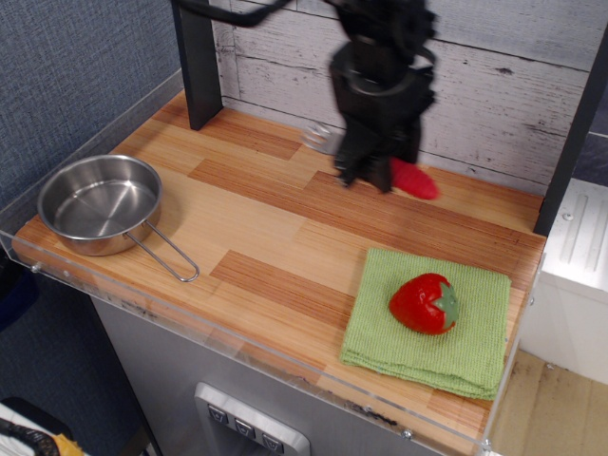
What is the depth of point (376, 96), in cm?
36.1
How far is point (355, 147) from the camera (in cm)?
39.4
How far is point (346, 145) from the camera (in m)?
0.397
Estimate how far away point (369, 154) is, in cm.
40.7
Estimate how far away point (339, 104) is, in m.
0.410
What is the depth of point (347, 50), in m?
0.382
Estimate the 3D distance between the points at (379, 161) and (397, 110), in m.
0.037
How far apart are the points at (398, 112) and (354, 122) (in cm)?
3.2
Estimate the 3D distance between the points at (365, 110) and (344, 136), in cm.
2.3
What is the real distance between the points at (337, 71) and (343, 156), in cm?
5.6
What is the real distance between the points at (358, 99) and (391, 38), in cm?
6.1
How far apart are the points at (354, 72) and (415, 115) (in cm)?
7.2
